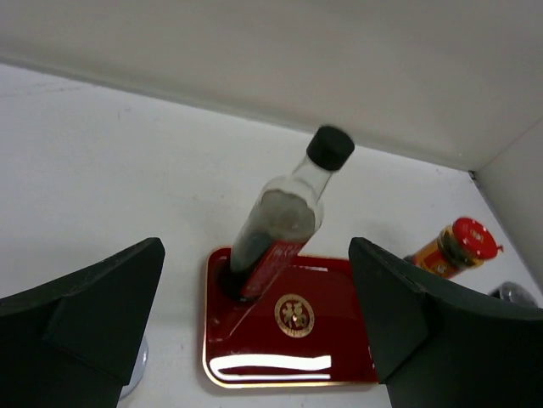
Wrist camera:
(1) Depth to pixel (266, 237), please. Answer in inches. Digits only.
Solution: 12.1
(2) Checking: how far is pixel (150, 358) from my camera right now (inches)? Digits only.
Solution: 13.5
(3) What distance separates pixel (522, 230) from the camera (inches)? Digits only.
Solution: 28.8
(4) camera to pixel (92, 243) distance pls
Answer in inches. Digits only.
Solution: 15.5
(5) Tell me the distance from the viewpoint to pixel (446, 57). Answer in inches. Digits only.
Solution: 23.1
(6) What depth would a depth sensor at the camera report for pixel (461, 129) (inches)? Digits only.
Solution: 28.8
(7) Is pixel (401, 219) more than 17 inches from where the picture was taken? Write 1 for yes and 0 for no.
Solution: 1
